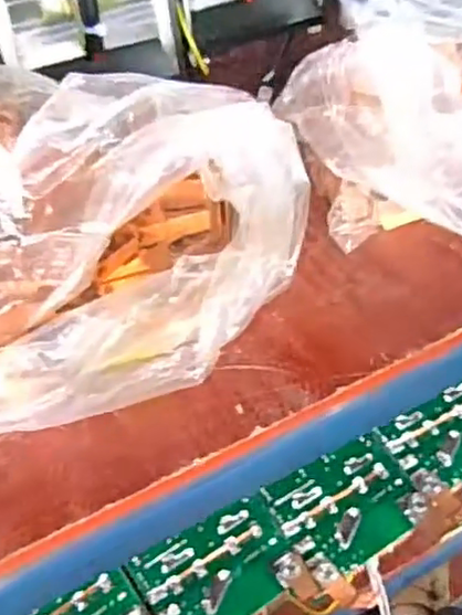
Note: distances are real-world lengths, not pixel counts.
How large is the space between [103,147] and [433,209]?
18.8 centimetres

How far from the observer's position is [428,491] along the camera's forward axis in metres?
0.60

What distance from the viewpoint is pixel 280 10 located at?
579 mm

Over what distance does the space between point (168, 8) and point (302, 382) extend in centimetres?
30.5

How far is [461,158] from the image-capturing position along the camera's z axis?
1.258ft

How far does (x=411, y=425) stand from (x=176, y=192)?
0.32m

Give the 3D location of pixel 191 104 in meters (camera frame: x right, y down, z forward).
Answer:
(-0.021, -0.112, 0.405)

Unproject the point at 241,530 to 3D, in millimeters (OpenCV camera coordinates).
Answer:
(10, 198, 598)

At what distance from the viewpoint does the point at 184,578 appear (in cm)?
57.7

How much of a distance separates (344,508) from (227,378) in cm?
27.8

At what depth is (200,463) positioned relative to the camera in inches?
13.93

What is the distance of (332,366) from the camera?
15.10 inches

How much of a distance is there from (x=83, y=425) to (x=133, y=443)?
0.100 ft

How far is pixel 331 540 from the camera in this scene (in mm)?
585

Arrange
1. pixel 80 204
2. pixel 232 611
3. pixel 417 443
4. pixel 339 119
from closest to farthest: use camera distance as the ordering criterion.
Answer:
1. pixel 80 204
2. pixel 339 119
3. pixel 232 611
4. pixel 417 443

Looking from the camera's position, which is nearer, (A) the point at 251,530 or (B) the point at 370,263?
(B) the point at 370,263

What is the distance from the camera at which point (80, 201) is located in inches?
13.39

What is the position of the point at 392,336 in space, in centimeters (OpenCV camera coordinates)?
(9.2, 1.7, 39.2)

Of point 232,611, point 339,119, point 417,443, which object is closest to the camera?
point 339,119

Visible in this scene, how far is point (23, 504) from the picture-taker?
34.7 centimetres

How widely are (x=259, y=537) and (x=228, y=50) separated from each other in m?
0.41

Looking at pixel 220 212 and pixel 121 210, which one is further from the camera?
pixel 220 212

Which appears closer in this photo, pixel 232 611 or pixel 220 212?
pixel 220 212
